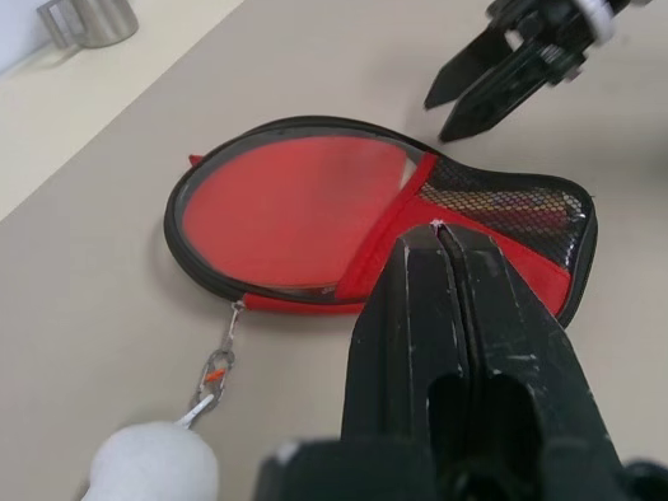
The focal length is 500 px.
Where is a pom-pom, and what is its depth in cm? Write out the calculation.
Pixel: (148, 464)
Edge pixels: (92, 460), (216, 460)
Size in the image = 216 - 92 = 124 px
True size: about 5.3 cm
Distance from the camera = focal length * true size / size in the image = 500 * 5.3 / 124 = 21.4 cm
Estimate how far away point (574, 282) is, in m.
0.27
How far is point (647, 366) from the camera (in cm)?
25.3
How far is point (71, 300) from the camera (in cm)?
31.5
